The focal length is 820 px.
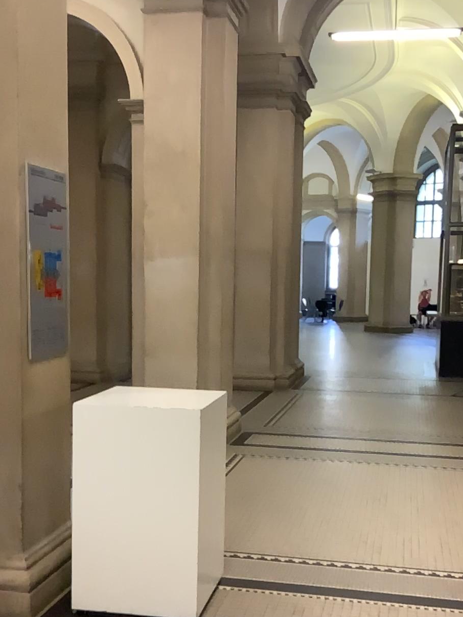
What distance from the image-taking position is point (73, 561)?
149 inches

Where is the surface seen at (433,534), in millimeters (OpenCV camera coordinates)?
(1212, 1357, 4833)

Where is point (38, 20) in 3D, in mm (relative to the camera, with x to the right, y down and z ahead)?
(-878, -1307, 3831)

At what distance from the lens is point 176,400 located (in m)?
3.77

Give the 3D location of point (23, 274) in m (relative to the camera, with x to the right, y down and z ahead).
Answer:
(-0.98, -0.16, 3.89)

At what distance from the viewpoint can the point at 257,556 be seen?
4.50 metres

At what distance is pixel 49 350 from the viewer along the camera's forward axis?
402cm

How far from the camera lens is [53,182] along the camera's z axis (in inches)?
156

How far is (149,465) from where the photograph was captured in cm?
368

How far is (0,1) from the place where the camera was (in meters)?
3.70

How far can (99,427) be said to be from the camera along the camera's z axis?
3.71 meters

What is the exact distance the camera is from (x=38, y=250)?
3.94 metres
